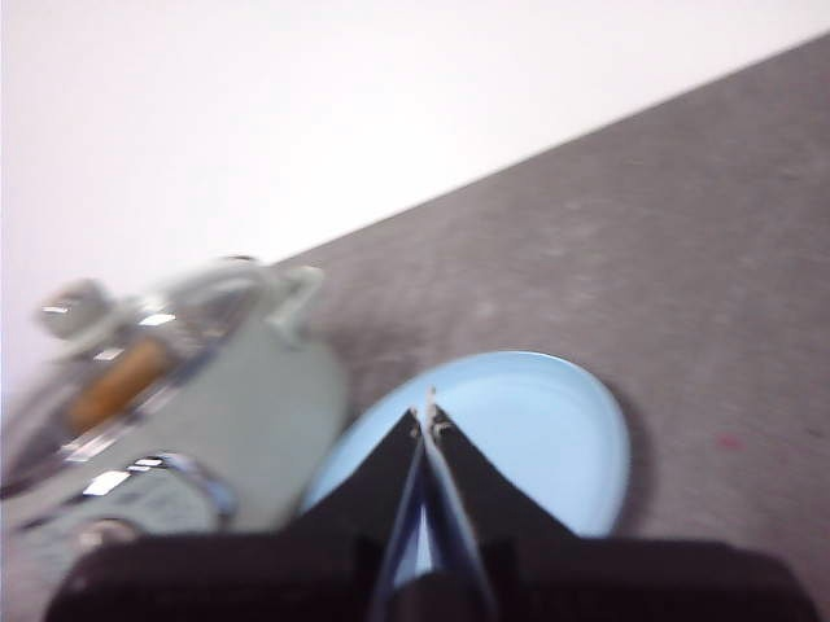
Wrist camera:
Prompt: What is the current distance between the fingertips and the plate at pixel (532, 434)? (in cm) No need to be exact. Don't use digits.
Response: Twenty-four centimetres.

